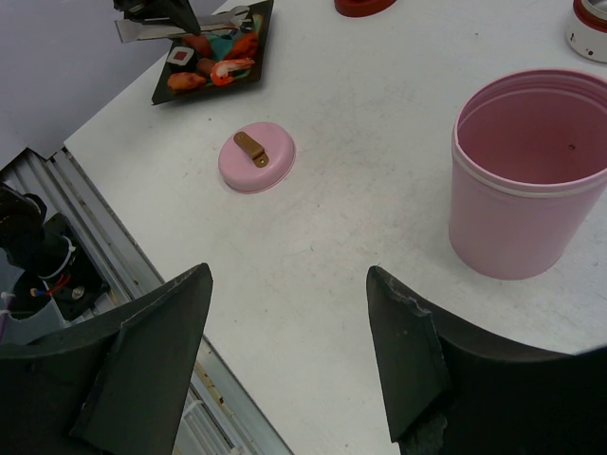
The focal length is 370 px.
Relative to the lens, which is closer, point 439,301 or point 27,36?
point 439,301

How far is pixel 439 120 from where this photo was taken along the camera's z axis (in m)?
0.459

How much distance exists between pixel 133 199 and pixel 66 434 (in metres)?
0.555

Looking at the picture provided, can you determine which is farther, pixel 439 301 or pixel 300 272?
pixel 300 272

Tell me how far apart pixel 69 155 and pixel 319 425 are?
2.174ft

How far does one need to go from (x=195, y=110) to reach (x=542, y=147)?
0.511 metres

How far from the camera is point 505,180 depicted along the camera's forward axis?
23.2 centimetres

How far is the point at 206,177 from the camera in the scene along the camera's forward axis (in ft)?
1.770

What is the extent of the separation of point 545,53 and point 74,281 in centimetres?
68.8

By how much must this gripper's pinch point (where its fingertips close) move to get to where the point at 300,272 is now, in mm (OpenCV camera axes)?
(2, 28, 273)

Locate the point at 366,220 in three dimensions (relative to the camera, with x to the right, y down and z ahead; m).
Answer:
(0.072, -0.015, 0.427)

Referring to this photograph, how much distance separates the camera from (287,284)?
419mm

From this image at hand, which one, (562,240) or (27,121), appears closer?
(562,240)

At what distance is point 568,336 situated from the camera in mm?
315

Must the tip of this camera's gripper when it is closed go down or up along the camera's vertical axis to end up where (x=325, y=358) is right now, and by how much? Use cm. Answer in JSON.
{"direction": "down", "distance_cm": 10.9}

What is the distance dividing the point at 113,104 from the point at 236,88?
0.905ft

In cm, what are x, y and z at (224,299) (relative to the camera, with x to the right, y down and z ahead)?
(-9.3, 7.7, 43.6)

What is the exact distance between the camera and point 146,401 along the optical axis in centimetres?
9.1

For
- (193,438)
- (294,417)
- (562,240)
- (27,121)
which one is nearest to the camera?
(562,240)

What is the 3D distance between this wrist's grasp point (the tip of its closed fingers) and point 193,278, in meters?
0.038

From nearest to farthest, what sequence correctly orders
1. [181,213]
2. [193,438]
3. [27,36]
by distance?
[193,438] → [181,213] → [27,36]

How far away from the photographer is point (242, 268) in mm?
448

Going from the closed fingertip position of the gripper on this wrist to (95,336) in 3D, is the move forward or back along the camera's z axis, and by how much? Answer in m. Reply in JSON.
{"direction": "back", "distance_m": 0.072}

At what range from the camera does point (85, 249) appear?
54.5cm

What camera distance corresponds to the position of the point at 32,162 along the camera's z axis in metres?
0.711

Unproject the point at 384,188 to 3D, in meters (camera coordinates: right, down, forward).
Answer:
(0.095, -0.053, 0.438)

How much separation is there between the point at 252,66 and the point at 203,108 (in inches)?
4.22
